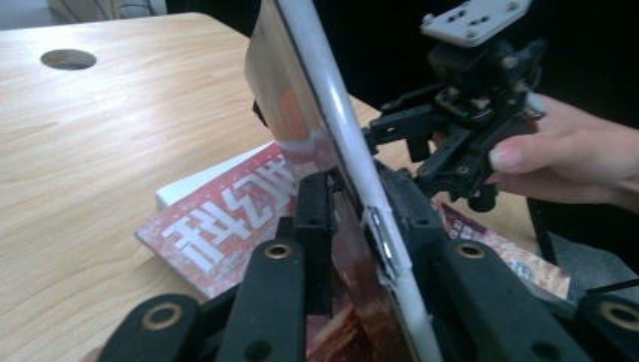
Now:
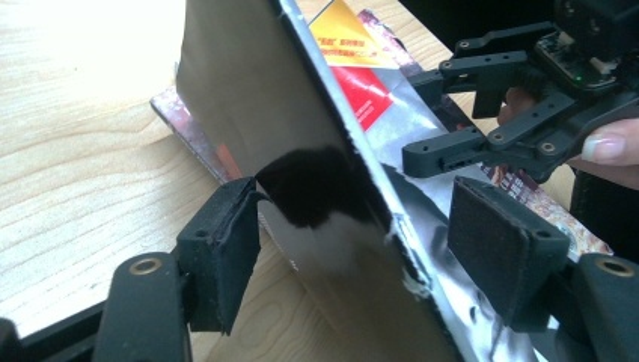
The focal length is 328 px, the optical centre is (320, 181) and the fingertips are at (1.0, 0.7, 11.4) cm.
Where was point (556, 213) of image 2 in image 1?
[509, 250]
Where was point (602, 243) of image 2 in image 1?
[558, 270]
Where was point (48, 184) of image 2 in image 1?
[58, 318]
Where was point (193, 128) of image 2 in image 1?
[169, 248]
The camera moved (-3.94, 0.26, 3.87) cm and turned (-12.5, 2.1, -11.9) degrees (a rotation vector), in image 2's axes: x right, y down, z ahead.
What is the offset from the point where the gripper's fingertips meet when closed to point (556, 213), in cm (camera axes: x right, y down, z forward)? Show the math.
Same point in image 1: (509, 250)
Lens distortion: small
Without the rotation = (509, 250) rotated by (12.5, -2.1, 11.9) degrees = (477, 211)
Disparity in x = 477 − 556 = -79 px
Pixels from centre = 477 − 320 = 157 px
Depth = (focal length × move right − pixels from centre × move ahead) ÷ disparity = (328 × (-3.94) − 157 × 3.87) ÷ (-79) = (-1292.32 − 607.59) ÷ (-79) = -1899.91 ÷ (-79) = 24.0 cm
Right of the camera ≈ 17.4 cm
Down from the camera ≈ 2.4 cm
Offset = (right, down, depth) − fingertips = (17.4, 2.4, 24.0) − (1.0, 0.7, 11.4) = (16.4, 1.7, 12.6) cm
Would closing now pinch that exact spot? no
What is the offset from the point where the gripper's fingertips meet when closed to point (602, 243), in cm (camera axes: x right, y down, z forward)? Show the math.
Same point in image 1: (558, 270)
Lens distortion: small
Without the rotation = (558, 270) rotated by (12.5, -2.1, 11.9) degrees = (515, 238)
Disparity in x = 515 − 602 = -87 px
Pixels from centre = 515 − 320 = 195 px
Depth = (focal length × move right − pixels from centre × move ahead) ÷ disparity = (328 × (-3.94) − 195 × 3.87) ÷ (-87) = (-1292.32 − 754.65) ÷ (-87) = -2046.97 ÷ (-87) = 23.5 cm
Right of the camera ≈ 20.4 cm
Down from the camera ≈ 4.5 cm
Offset = (right, down, depth) − fingertips = (20.4, 4.5, 23.5) − (1.0, 0.7, 11.4) = (19.4, 3.8, 12.1) cm
Would closing now pinch that exact spot? no
